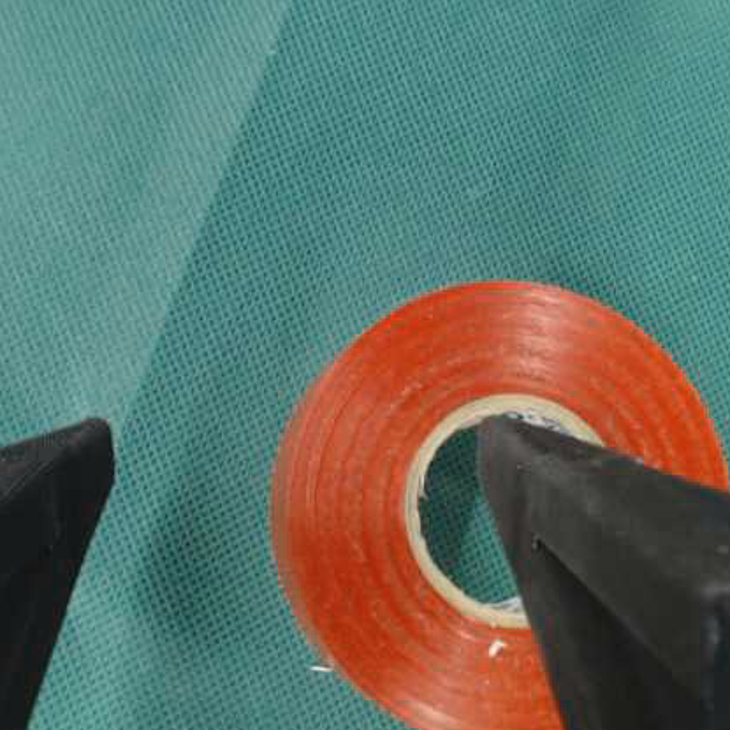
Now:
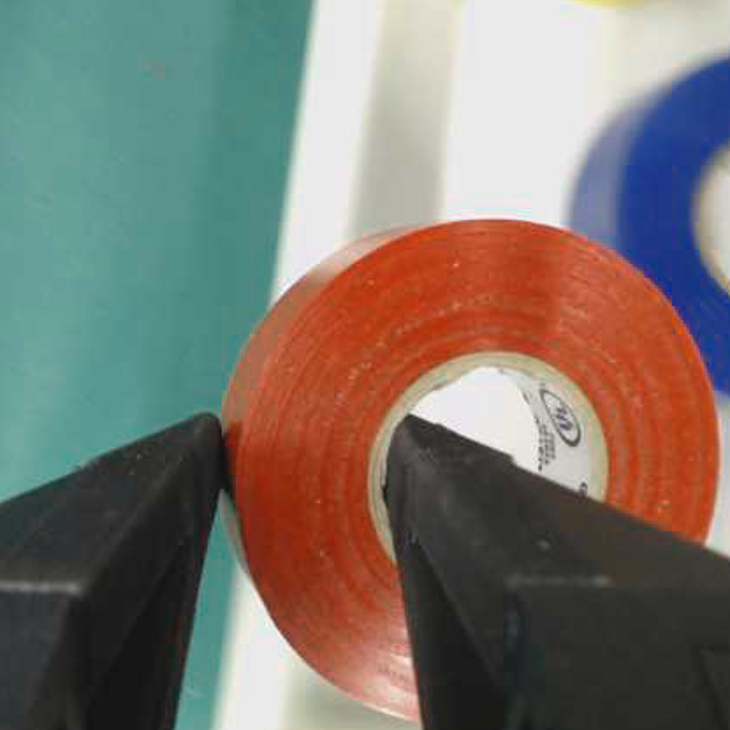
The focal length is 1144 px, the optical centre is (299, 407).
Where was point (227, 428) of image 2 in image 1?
moved
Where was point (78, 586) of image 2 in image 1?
on the gripper
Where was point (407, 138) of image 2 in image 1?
out of view
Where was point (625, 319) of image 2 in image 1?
moved
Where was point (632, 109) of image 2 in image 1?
out of view
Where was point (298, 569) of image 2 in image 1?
moved
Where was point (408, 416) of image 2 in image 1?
moved
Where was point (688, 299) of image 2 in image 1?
out of view
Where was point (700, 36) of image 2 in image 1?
out of view
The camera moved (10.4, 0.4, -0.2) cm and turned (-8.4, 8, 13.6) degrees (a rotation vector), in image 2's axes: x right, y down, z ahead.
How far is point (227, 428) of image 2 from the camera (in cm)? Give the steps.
Same point in image 1: it moved, so can't triangulate
Depth by eye ≈ 15.7 cm
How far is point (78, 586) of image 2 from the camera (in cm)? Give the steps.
Same point in image 1: it moves with the camera, so can't triangulate
Depth by eye ≈ 9.1 cm
